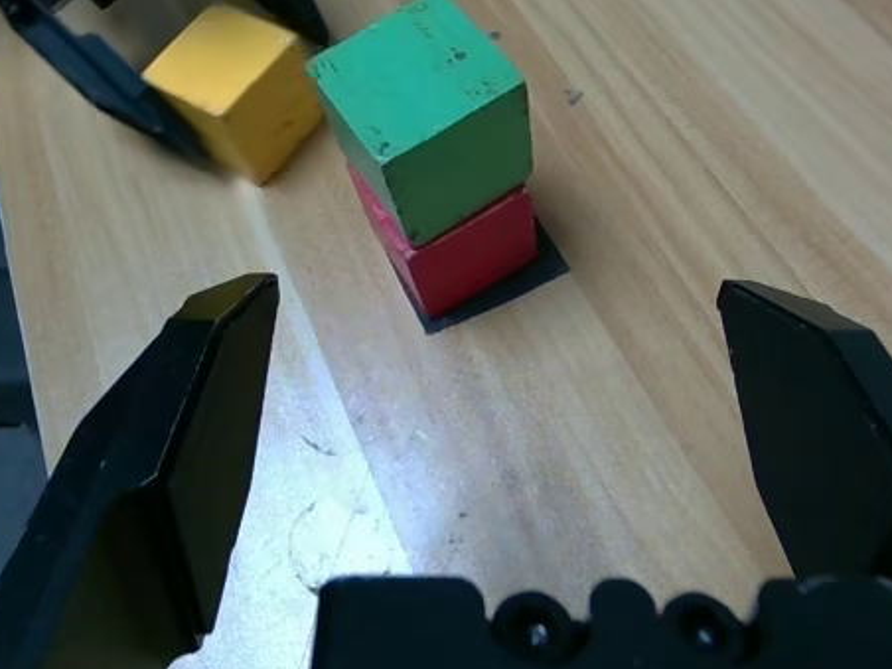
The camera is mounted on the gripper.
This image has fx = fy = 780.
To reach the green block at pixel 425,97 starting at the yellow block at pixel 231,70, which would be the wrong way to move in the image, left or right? left
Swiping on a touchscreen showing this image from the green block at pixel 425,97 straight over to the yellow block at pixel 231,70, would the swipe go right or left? left
